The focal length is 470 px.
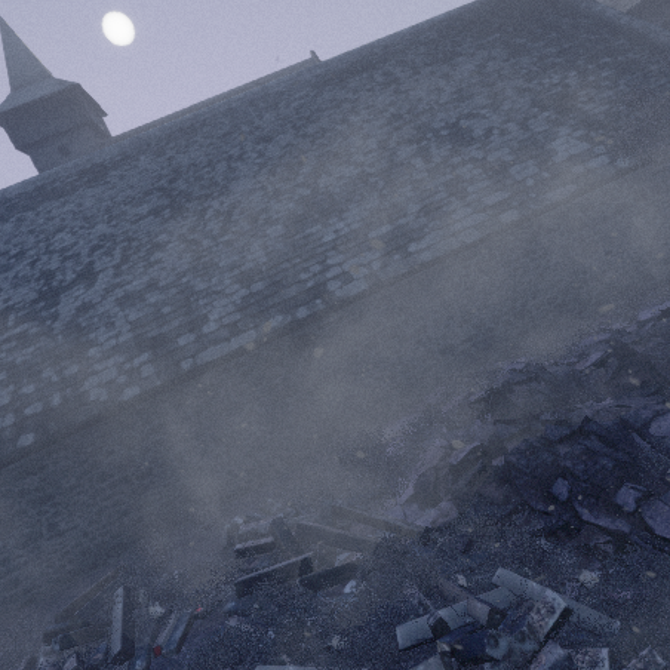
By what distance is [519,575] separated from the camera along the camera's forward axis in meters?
4.61

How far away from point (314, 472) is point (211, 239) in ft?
19.5

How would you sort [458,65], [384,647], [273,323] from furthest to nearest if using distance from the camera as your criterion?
1. [458,65]
2. [273,323]
3. [384,647]

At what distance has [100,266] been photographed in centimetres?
1170

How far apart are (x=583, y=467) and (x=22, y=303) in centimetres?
1209

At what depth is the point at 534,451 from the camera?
5810mm

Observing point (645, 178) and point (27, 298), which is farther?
point (27, 298)

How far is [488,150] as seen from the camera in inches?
444

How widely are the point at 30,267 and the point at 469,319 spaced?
10804mm

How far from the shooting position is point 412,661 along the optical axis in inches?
174

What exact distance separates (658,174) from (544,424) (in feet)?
25.9

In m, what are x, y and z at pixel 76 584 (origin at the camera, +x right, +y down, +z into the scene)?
(-5.06, 4.92, 9.73)

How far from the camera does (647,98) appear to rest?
10.9 metres

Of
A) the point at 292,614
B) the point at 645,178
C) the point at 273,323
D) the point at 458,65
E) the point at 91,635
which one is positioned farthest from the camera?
the point at 458,65

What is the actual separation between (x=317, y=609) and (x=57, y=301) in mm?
9291

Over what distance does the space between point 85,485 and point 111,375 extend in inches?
85.5

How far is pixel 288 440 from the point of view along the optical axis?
10.1 metres

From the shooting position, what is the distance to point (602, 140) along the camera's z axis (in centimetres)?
1074

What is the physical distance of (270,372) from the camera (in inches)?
385

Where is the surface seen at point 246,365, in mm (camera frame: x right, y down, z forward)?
(-1745, 604, 9698)

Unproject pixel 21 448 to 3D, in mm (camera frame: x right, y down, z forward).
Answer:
(-5754, 2086, 9146)

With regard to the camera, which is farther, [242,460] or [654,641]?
[242,460]
